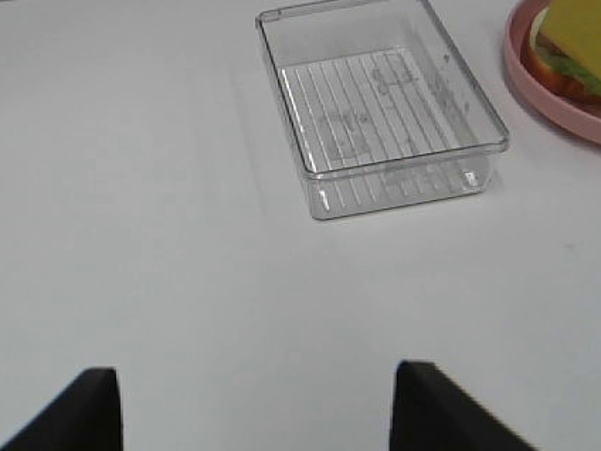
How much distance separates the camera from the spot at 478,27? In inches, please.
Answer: Around 24.2 in.
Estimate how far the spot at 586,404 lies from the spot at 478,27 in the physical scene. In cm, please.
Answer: Roughly 35.1 cm.
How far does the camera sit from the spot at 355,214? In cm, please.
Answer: Roughly 47.8 cm.
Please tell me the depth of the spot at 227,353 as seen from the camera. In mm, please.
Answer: Roughly 407 mm.
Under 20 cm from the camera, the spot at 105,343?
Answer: no
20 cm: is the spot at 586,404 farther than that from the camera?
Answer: yes
